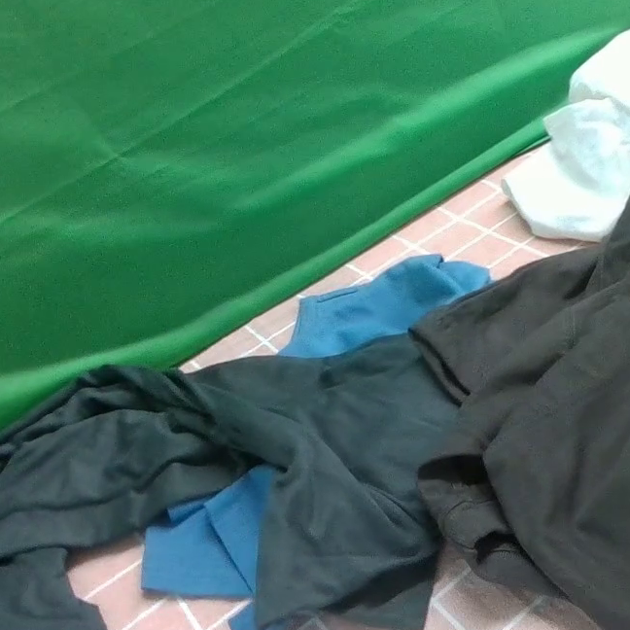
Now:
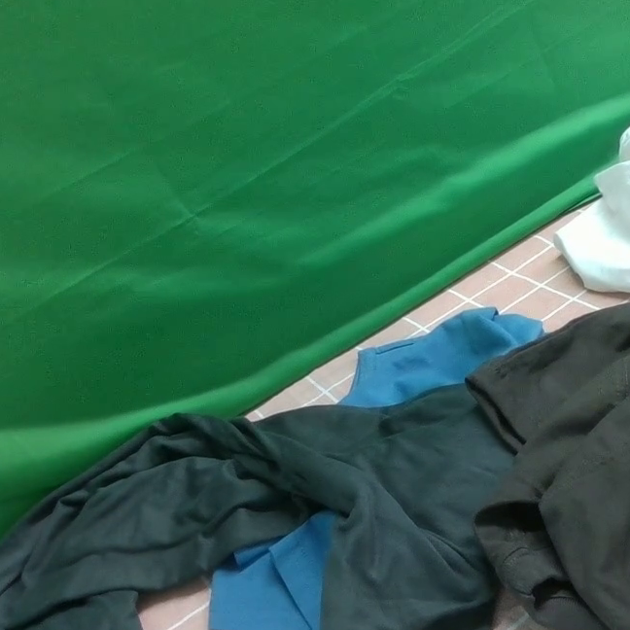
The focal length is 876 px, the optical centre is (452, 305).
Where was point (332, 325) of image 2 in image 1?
[272, 272]
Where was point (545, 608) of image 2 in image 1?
[488, 561]
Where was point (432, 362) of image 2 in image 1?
[375, 311]
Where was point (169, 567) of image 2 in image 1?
[99, 523]
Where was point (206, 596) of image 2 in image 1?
[139, 553]
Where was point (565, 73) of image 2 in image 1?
[514, 9]
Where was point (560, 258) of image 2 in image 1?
[508, 203]
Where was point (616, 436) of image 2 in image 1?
[563, 386]
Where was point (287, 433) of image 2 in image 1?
[222, 385]
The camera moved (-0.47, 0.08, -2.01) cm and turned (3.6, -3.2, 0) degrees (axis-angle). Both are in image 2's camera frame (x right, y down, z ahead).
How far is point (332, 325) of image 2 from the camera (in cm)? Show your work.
Same point in image 1: (272, 272)
Lens distortion: small
Corrected for the turn = (272, 272) rotated by (-3.6, 3.2, 0) degrees = (323, 327)
Shift in x = 323 − 332 = -9 px, too small to triangulate
Depth by eye ≈ 71.6 cm
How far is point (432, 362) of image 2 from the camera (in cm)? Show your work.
Same point in image 1: (375, 311)
Lens distortion: small
Corrected for the turn = (375, 311) rotated by (-3.6, 3.2, 0) degrees = (424, 366)
Shift in x = 424 − 432 = -8 px, too small to triangulate
Depth by eye ≈ 63.2 cm
